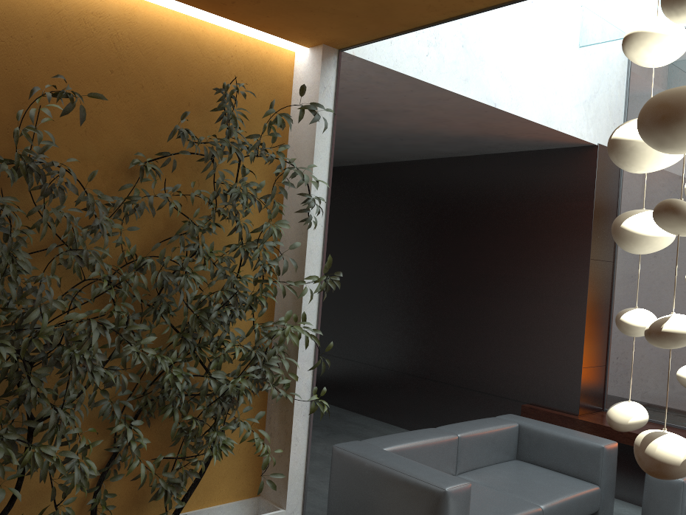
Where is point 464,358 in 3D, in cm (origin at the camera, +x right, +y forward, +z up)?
(124, 670, -104)

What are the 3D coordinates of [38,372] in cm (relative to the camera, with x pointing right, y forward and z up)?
(-118, 254, -45)

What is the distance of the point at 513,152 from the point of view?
6416 mm

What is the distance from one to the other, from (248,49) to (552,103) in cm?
276

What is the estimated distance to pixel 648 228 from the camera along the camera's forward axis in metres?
1.30

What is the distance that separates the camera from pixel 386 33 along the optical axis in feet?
11.2

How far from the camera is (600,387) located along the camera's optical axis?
6023 millimetres

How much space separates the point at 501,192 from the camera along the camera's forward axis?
650 cm

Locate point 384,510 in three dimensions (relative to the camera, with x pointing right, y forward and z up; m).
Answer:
(0.23, 3.68, -1.42)

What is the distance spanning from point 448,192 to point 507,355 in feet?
5.97

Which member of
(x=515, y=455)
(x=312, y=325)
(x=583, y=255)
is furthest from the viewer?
(x=583, y=255)

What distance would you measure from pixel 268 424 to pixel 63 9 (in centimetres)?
240

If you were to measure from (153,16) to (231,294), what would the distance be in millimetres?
1431

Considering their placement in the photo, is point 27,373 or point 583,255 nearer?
point 27,373

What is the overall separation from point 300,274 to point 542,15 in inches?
120

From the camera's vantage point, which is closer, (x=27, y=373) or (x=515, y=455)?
(x=27, y=373)

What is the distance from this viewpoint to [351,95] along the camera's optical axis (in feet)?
15.5

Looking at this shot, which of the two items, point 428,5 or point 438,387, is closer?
point 428,5

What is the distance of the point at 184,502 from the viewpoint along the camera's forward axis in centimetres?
335

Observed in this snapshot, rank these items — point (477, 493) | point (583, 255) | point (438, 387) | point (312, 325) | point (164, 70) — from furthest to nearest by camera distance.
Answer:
point (438, 387) → point (583, 255) → point (477, 493) → point (312, 325) → point (164, 70)

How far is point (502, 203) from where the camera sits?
648cm

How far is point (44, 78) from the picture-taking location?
2.91 meters

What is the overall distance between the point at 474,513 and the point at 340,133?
11.9 ft
